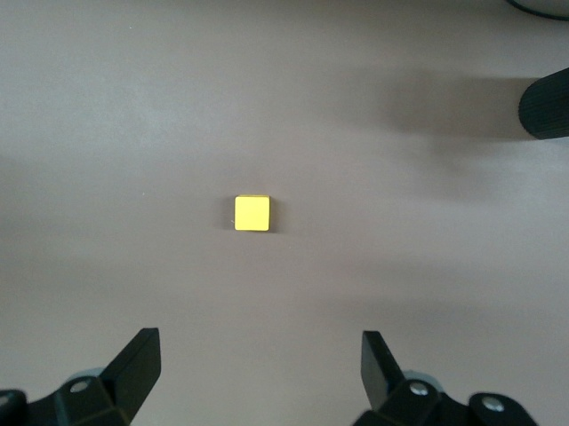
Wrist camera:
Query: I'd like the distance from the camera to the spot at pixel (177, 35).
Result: 20.5 inches
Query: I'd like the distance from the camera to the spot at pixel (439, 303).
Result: 22.4 inches
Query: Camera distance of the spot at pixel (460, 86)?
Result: 20.8 inches
